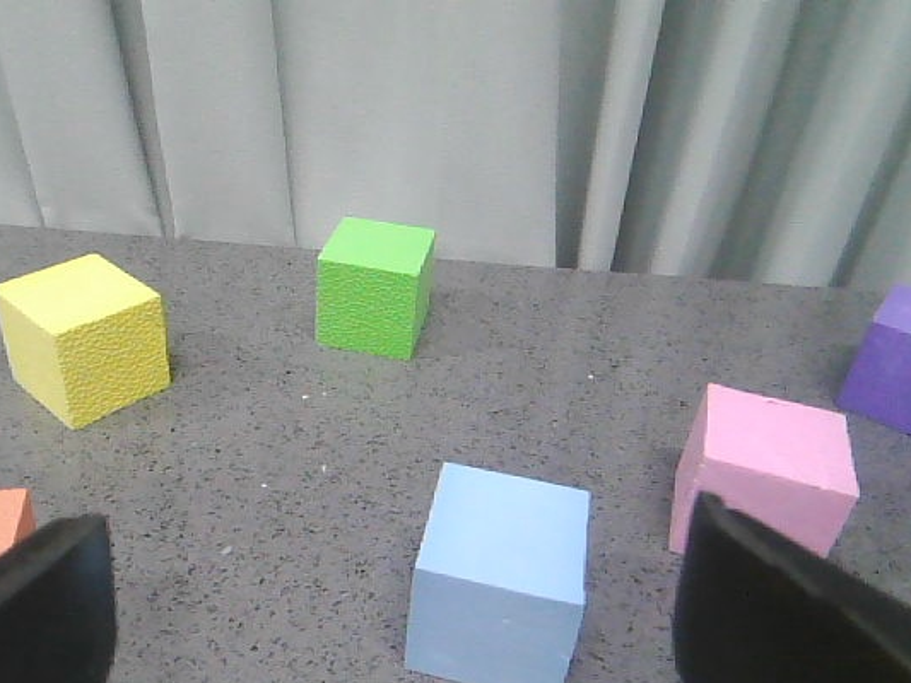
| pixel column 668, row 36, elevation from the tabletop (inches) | 6.3 |
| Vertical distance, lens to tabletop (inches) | 11.4 |
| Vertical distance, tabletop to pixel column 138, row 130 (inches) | 3.1 |
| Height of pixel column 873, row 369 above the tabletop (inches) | 1.3 |
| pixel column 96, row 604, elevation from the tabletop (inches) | 8.4 |
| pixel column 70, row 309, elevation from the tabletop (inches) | 2.4 |
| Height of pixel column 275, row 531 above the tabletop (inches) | 0.0 |
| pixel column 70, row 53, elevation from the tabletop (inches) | 5.1 |
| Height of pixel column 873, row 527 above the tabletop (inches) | 0.0 |
